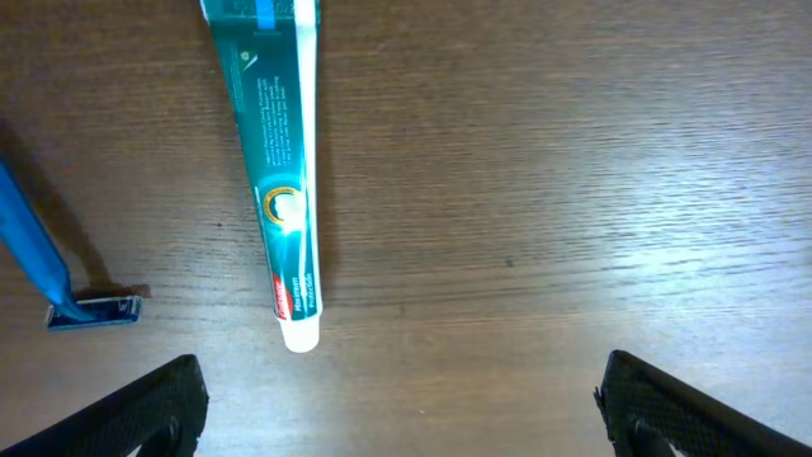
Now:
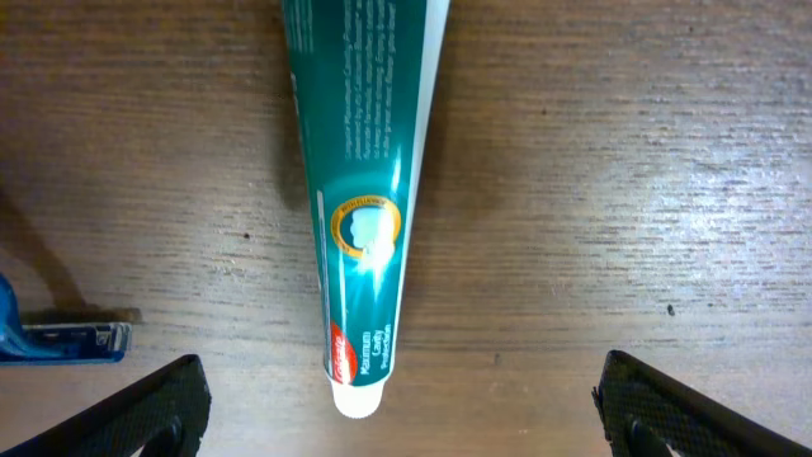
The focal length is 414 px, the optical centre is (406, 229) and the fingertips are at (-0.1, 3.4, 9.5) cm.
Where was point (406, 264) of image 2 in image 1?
[317, 233]
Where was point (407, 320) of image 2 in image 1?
[331, 281]
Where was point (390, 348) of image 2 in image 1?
[314, 292]
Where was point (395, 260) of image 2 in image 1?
[307, 227]
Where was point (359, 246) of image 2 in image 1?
[282, 218]
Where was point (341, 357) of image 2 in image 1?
[282, 298]
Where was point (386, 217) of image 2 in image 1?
[296, 199]
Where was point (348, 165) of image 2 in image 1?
[269, 169]
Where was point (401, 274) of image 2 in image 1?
[313, 237]
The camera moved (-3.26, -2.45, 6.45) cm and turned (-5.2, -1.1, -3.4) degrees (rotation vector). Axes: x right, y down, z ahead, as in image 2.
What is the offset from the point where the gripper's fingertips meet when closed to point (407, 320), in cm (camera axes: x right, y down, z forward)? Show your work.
Same point in image 1: (331, 281)
Lens distortion: small
With the camera's turn undone = (331, 281) rotated by (5.2, 1.1, 3.4) degrees = (338, 239)
Disparity in y = 239 - 320 = -81 px
Pixels from centre = 239 - 229 = 10 px
Depth = (focal length * move down - pixels from centre * move ahead) / disparity = (414 * (-2.45) - 10 * 6.45) / (-81) = (-1014.3 - 64.5) / (-81) = -1078.8 / (-81) = 13.3 cm
Right of the camera = (x - centre x) * depth / focal length = (407 - 406) * 13.3 / 414 = 0.0 cm
Down from the camera = (y - centre y) * depth / focal length = (320 - 229) * 13.3 / 414 = 2.9 cm
Offset = (right, down, depth) - fingertips = (0.0, 2.9, 13.3) - (-0.1, 3.4, 9.5) = (0.1, -0.5, 3.8) cm
Between the fingers? no
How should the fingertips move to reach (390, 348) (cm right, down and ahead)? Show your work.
Same point in image 1: (314, 292)
Lens distortion: small
With the camera's turn undone = (314, 292) rotated by (5.2, 1.1, 3.4) degrees = (321, 249)
Disparity in y = 249 - 348 = -99 px
Pixels from centre = 249 - 229 = 20 px
Depth = (focal length * move down - pixels from centre * move ahead) / disparity = (414 * (-2.45) - 20 * 6.45) / (-99) = (-1014.3 - 129) / (-99) = -1143.3 / (-99) = 11.5 cm
Right of the camera = (x - centre x) * depth / focal length = (390 - 406) * 11.5 / 414 = -0.4 cm
Down from the camera = (y - centre y) * depth / focal length = (348 - 229) * 11.5 / 414 = 3.3 cm
Offset = (right, down, depth) - fingertips = (-0.4, 3.3, 11.5) - (-0.1, 3.4, 9.5) = (-0.3, -0.1, 2.0) cm
Between the fingers? no
